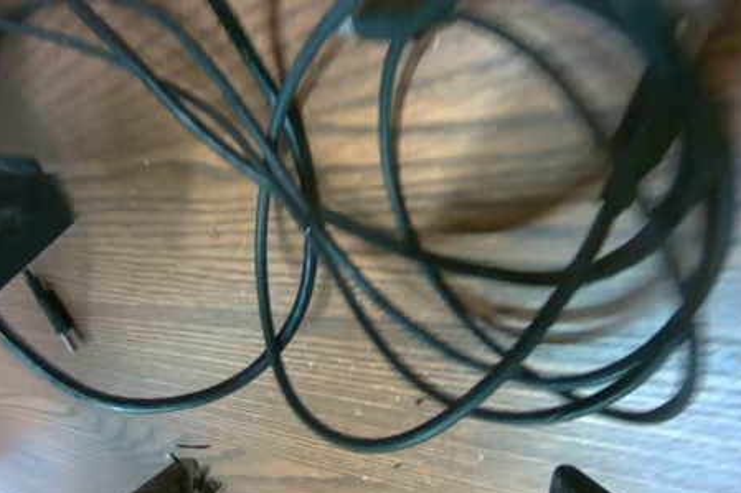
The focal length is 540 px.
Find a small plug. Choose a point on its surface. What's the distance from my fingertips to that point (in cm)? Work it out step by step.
Where the fingertips would meet: pixel (385, 491), depth ≈ 9.5 cm
Small plug: pixel (48, 299), depth ≈ 32.0 cm
Ahead = object depth - fingertip depth = 32.0 - 9.5 = 22.5 cm
Right of the fingertips ≈ -20.3 cm
Down from the fingertips ≈ -3.2 cm
Distance = sqrt(ahead^2 + right^2 + down^2) = sqrt(22.5^2 + (-20.3)^2 + (-3.2)^2) = 30.5 cm
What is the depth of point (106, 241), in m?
0.261
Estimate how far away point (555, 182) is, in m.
0.141
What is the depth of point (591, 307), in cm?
15.3
